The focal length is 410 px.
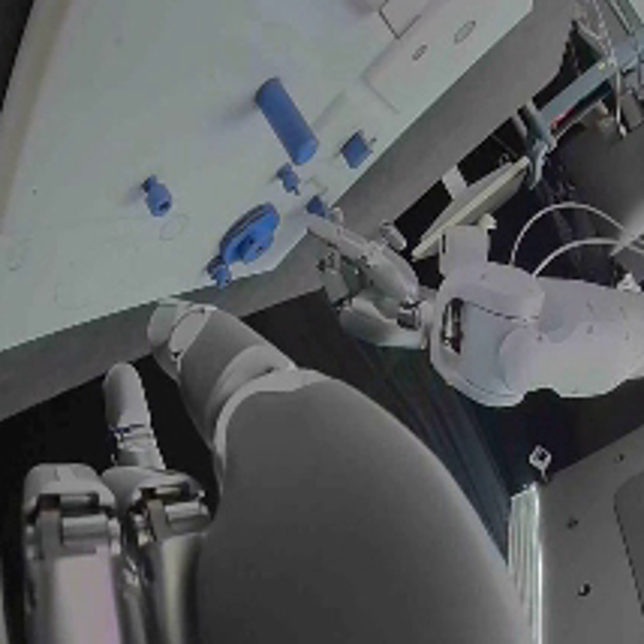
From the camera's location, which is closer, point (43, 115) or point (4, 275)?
point (43, 115)

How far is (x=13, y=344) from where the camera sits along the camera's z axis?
0.22m

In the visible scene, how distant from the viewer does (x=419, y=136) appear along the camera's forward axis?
0.50 metres

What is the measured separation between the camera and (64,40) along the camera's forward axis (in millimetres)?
103

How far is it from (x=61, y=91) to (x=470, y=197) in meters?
1.84

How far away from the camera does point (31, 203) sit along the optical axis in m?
0.14

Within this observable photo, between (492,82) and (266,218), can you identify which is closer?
(266,218)

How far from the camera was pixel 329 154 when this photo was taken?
1.120 ft

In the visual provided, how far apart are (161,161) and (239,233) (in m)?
0.16

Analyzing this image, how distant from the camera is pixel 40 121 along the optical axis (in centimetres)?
11.6

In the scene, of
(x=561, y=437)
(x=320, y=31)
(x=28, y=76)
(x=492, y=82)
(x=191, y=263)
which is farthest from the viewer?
(x=561, y=437)

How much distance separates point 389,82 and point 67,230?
0.25 metres

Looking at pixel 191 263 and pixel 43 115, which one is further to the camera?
pixel 191 263

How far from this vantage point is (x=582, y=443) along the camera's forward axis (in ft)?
8.63

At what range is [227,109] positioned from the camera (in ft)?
0.64

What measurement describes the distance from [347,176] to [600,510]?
2555mm

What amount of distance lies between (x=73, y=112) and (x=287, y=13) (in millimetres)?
105

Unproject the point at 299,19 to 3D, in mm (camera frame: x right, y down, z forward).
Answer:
(-6, -122, 189)

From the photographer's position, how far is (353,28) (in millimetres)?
230

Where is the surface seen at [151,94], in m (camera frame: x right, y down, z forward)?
(-0.066, -0.078, 0.151)

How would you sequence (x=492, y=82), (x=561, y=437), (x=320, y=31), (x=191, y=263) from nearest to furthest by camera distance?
(x=320, y=31) → (x=191, y=263) → (x=492, y=82) → (x=561, y=437)

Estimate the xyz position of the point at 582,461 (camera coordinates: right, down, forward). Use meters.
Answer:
(1.936, 0.708, 2.611)

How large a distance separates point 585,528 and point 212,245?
2.62 m
